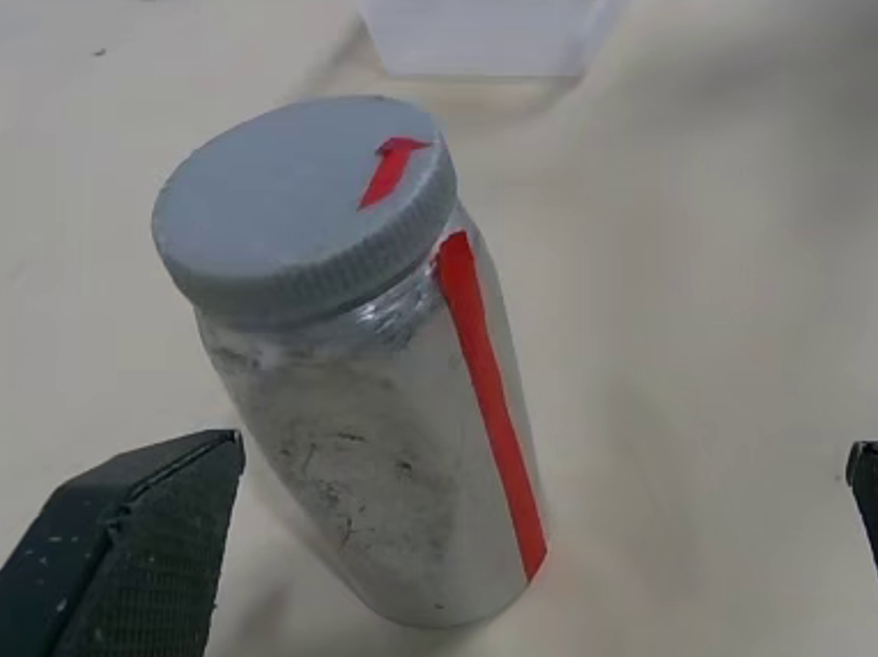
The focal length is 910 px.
i need the depth for the lid
Use metres. Number only.
0.130

Not the length, the width: how wide is the jar (metres)? Number only.
0.046

